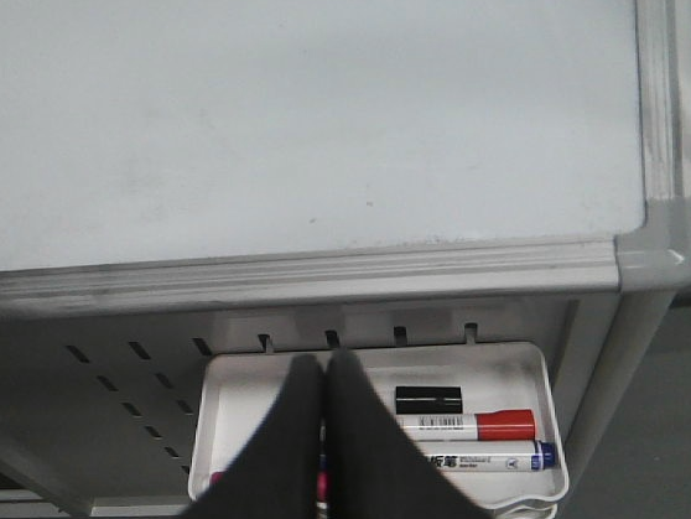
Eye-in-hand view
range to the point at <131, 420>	455mm
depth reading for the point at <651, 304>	293mm
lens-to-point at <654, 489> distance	967mm
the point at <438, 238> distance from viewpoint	220mm
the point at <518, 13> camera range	208mm
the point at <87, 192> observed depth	231mm
